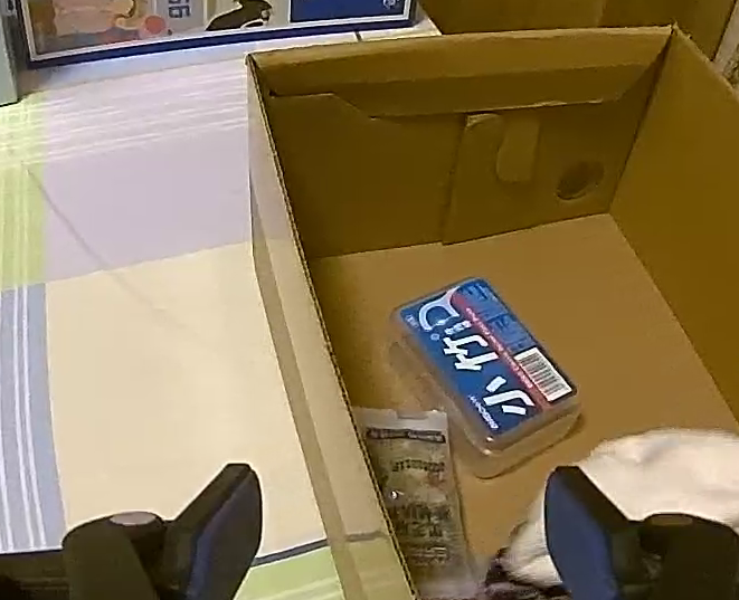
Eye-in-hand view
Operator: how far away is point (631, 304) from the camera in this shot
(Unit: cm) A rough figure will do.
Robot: In camera coordinates, point (631, 304) has a depth of 43 cm.
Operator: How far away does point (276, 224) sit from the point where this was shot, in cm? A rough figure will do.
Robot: The distance from the camera to point (276, 224) is 30 cm.
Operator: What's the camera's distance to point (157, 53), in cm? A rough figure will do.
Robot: Relative to the camera, point (157, 53) sits at a depth of 55 cm.
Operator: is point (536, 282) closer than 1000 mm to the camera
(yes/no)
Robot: yes
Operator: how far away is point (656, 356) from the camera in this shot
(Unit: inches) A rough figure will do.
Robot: The distance between the lens and point (656, 356) is 16 in.
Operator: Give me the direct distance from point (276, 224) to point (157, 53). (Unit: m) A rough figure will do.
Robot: A string stretched from point (276, 224) to point (157, 53) would measure 0.31 m.
